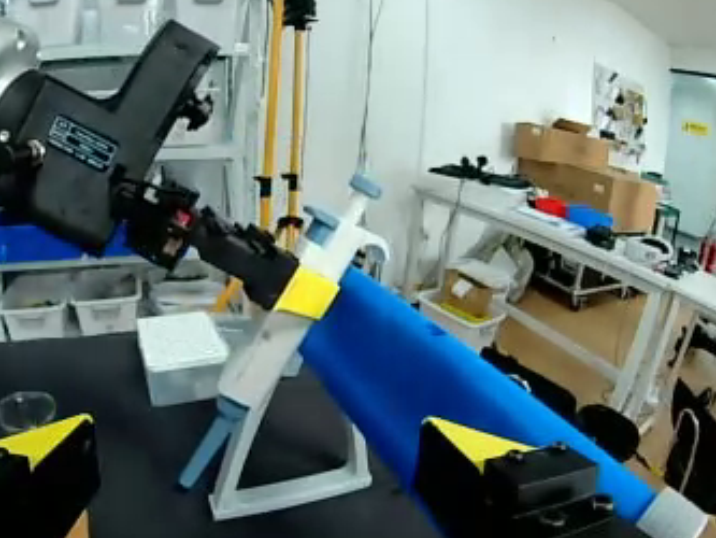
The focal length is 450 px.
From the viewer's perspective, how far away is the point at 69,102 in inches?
5.90

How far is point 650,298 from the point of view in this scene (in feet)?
4.58

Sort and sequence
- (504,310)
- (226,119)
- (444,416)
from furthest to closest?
(504,310) > (226,119) > (444,416)

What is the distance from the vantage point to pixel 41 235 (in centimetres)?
141.2

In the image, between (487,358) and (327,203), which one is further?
(327,203)

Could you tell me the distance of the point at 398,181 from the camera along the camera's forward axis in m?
2.83

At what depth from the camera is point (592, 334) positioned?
261.6 centimetres

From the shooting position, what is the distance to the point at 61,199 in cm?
15.5

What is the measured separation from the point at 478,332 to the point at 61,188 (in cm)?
212.4

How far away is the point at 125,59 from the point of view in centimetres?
169.0

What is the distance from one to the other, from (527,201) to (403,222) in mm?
998

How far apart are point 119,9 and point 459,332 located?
80.51 inches

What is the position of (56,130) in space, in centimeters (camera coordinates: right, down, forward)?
(-12.0, -5.8, 14.9)

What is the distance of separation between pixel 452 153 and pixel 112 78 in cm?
215.0

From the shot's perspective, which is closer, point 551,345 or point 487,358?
point 487,358

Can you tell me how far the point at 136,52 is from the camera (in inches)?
55.73

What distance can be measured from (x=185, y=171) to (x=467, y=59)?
6.537 ft

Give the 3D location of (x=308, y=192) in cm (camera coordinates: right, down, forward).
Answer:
(-27.5, -43.3, 254.1)

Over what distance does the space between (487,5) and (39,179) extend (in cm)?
334.4

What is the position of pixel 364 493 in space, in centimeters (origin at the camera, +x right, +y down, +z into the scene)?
(1.6, 23.1, 43.1)

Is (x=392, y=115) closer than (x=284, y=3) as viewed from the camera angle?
No

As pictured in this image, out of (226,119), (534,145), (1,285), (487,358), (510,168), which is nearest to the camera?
(487,358)

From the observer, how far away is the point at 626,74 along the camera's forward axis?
378.7cm
